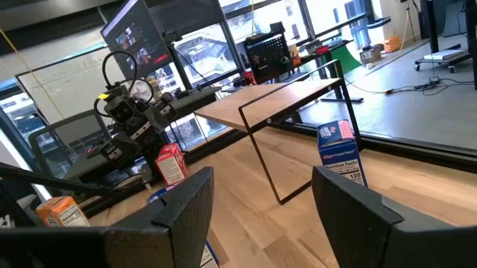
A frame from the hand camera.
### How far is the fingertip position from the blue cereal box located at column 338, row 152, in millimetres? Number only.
189

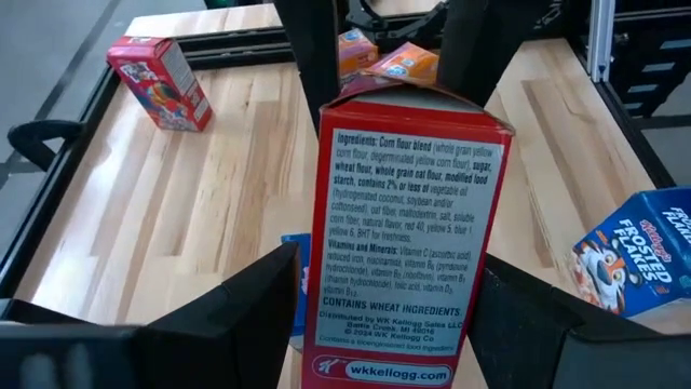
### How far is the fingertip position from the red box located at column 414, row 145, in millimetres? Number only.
48

